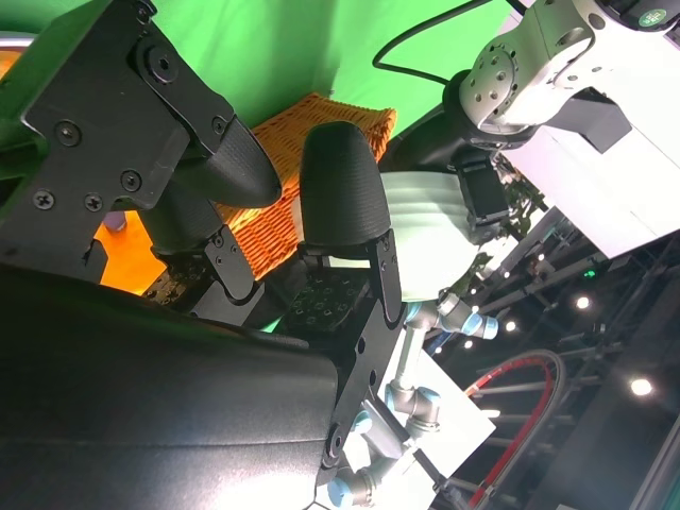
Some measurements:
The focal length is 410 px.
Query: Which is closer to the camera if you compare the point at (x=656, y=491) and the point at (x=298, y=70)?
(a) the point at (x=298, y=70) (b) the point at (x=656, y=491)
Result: (a)
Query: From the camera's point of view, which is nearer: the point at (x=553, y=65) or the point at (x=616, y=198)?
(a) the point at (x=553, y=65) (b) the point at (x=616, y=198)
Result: (a)
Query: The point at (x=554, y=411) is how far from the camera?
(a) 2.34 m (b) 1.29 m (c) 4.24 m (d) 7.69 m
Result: (c)
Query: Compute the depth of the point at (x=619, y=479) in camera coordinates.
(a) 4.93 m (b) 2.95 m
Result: (b)
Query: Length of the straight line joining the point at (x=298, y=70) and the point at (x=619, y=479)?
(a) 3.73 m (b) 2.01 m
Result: (a)
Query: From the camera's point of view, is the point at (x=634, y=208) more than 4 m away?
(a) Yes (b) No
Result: (b)
